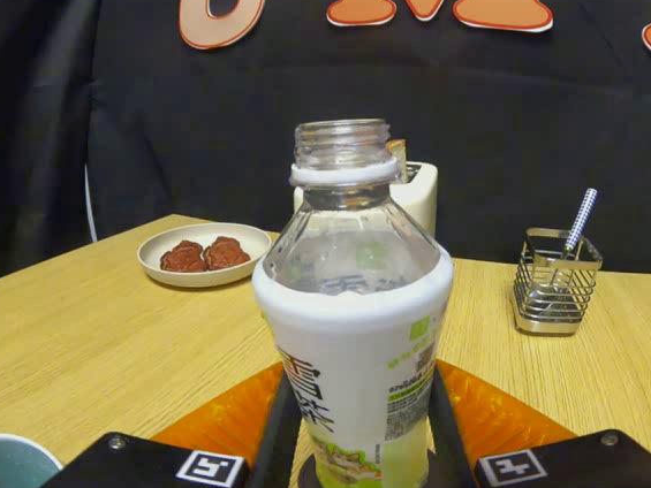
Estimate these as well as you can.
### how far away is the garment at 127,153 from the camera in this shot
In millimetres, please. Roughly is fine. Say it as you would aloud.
garment not found

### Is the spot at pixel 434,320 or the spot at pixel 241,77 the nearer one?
the spot at pixel 434,320

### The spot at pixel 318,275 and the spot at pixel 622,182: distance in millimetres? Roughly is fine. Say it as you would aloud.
five hundred three millimetres

